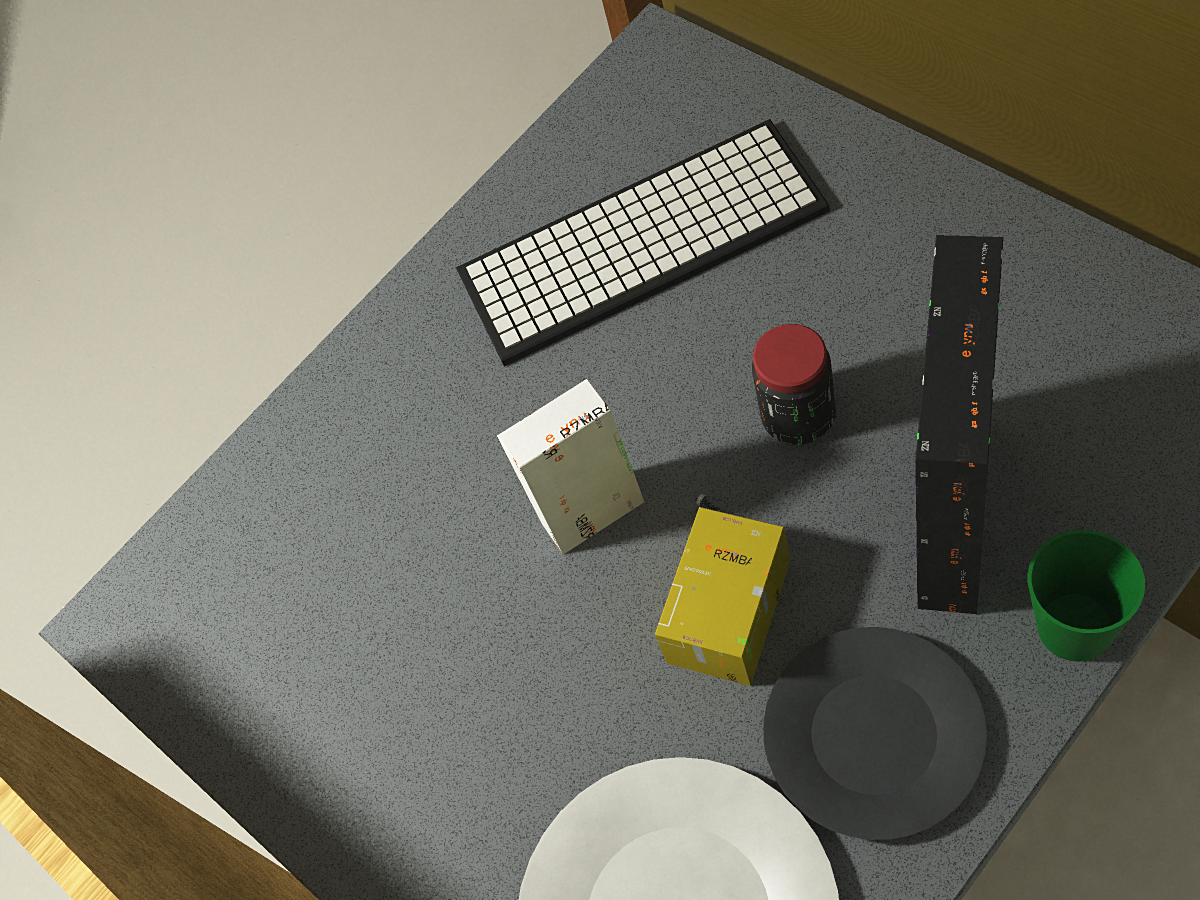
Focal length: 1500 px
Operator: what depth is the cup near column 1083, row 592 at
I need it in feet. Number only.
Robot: 4
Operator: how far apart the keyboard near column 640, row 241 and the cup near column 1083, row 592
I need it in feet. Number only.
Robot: 2
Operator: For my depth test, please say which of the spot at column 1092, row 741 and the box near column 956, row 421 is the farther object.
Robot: spot at column 1092, row 741
